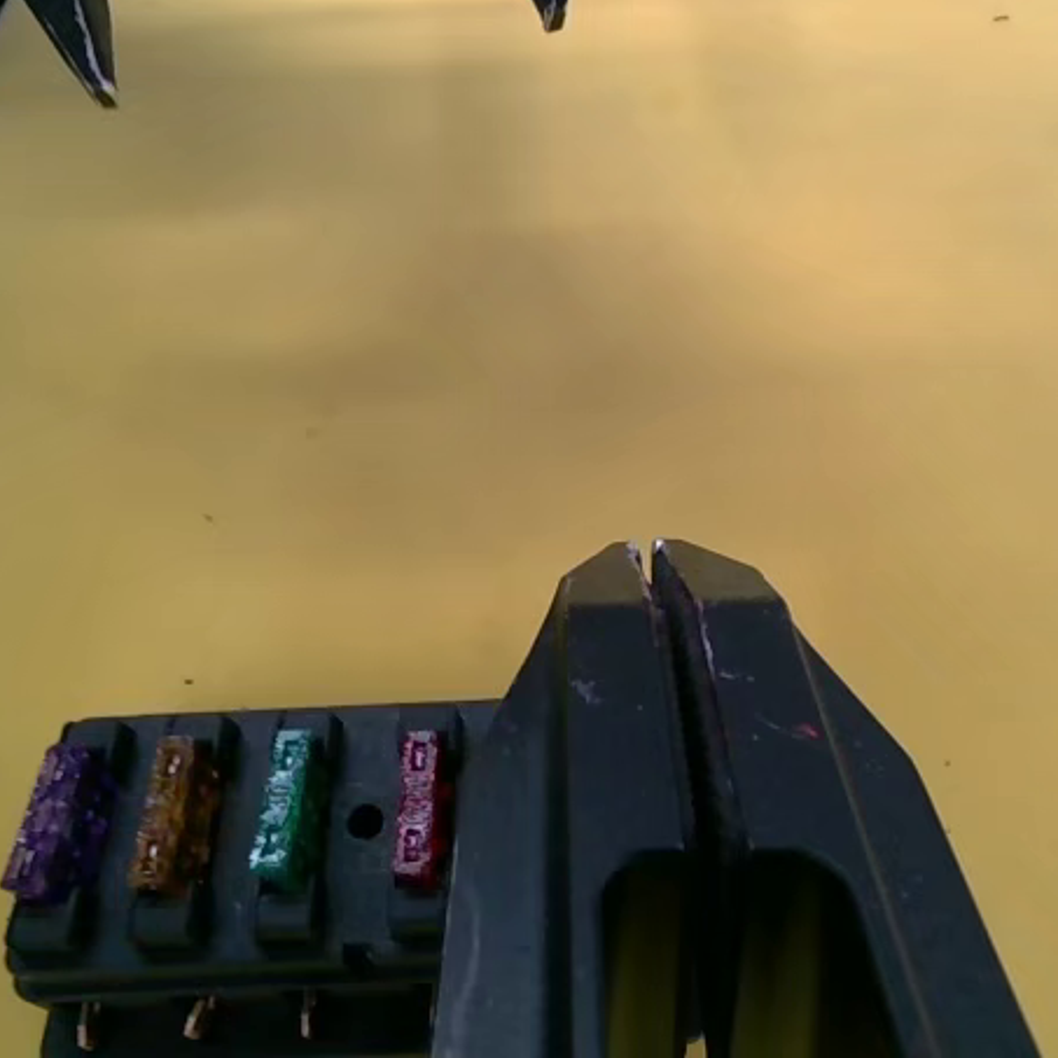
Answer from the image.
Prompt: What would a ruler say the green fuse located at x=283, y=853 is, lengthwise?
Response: I make the green fuse located at x=283, y=853 about 2cm.

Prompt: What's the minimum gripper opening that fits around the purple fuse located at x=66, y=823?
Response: Around 1cm, I'd say.

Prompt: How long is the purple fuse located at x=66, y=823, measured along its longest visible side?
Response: It measures roughly 2cm.

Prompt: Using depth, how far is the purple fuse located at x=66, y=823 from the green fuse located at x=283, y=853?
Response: I get 3cm.

